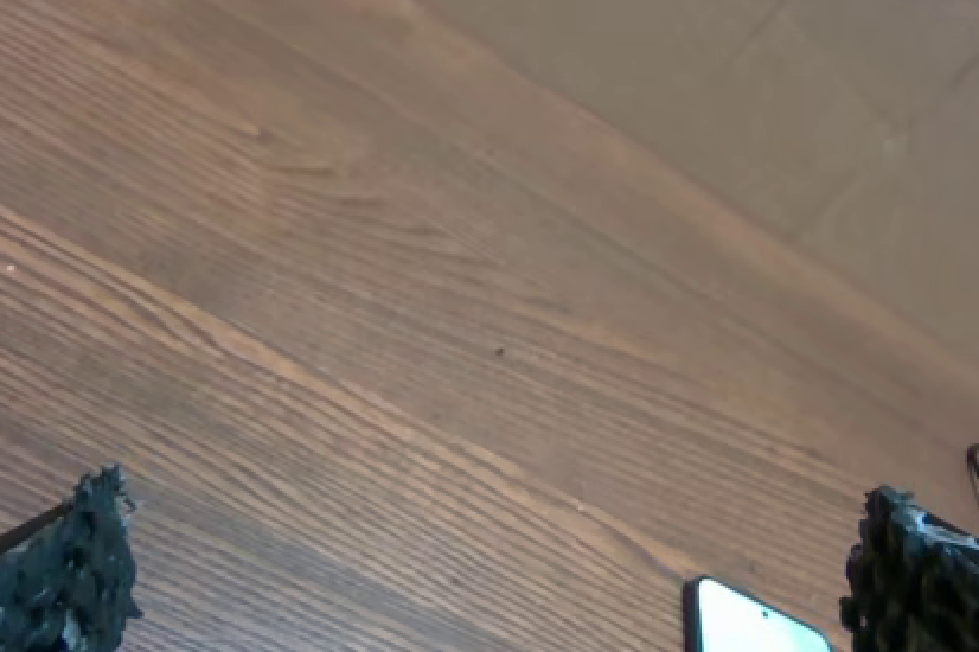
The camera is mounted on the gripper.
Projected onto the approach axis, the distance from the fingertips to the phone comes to 14.3 centimeters.
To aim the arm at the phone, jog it 10.6 centimeters right and 20.8 centimeters down.
